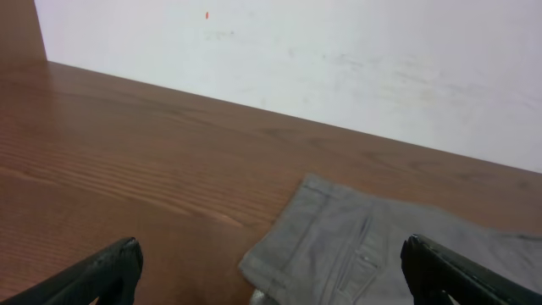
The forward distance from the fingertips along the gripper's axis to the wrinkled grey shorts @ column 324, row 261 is 14.7cm.
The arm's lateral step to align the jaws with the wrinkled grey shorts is 5.8cm right.
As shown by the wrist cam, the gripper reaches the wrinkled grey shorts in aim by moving down.
